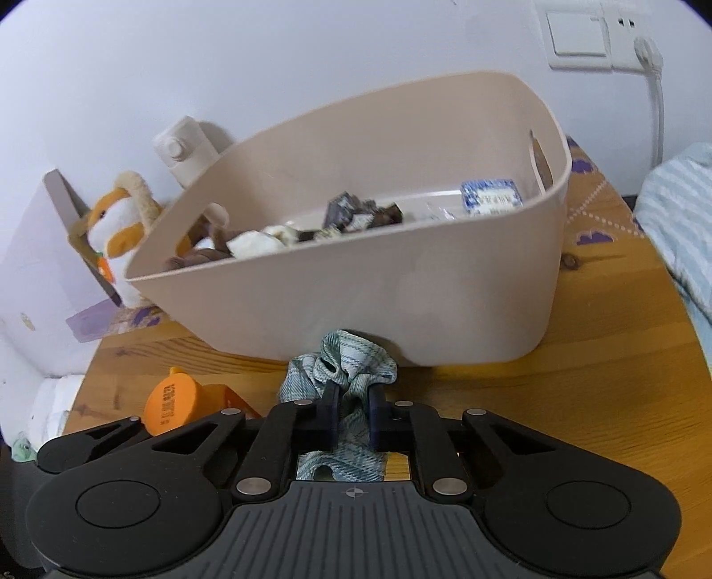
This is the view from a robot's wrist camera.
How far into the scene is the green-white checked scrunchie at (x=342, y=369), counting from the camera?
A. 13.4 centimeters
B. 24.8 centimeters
A
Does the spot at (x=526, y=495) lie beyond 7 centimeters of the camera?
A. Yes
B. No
B
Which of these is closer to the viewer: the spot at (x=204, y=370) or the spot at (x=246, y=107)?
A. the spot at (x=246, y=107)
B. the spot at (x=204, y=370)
B
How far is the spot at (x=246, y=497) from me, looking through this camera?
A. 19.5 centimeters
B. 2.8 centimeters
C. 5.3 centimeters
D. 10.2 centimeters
C
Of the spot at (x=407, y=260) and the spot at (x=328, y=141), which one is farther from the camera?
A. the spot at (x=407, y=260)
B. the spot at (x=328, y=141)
B
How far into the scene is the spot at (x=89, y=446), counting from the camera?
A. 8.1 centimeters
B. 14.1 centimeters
B
